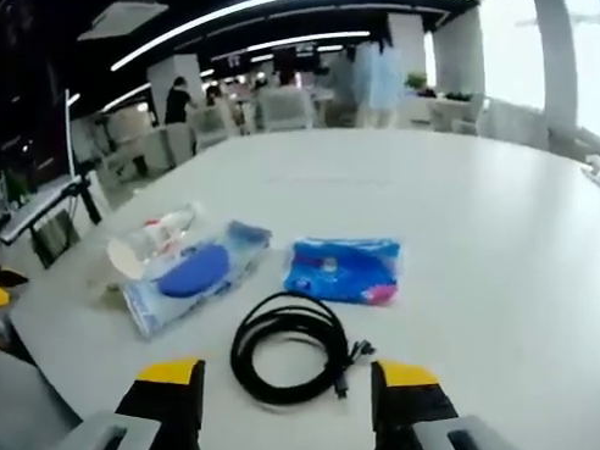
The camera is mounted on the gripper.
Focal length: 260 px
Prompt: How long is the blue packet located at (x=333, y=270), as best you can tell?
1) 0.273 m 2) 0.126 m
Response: 2

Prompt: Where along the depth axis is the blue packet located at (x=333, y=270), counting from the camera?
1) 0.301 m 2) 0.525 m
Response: 1

